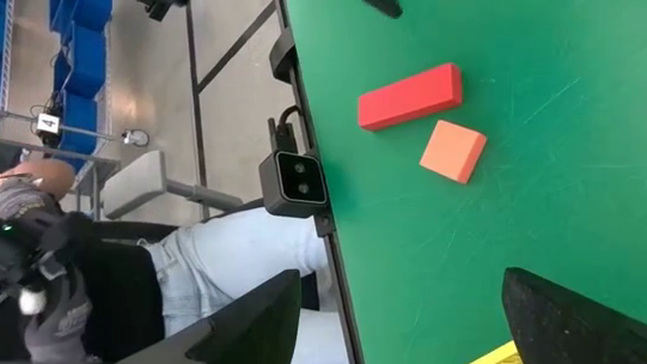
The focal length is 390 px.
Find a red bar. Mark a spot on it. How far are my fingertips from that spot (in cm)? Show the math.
Where the fingertips would meet: at (400, 284), depth ≈ 10.9 cm
Red bar: at (423, 95), depth ≈ 25.8 cm
Forward = object depth - fingertip depth = 25.8 - 10.9 = 14.9 cm
Right of the fingertips ≈ 3.0 cm
Down from the fingertips ≈ -10.1 cm
Straight-line distance = √(forward² + right² + down²) = √(14.9² + 3.0² + (-10.1)²) = 18.2 cm
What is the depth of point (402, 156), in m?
0.282
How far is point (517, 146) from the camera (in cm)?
22.7
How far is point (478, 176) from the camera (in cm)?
24.2
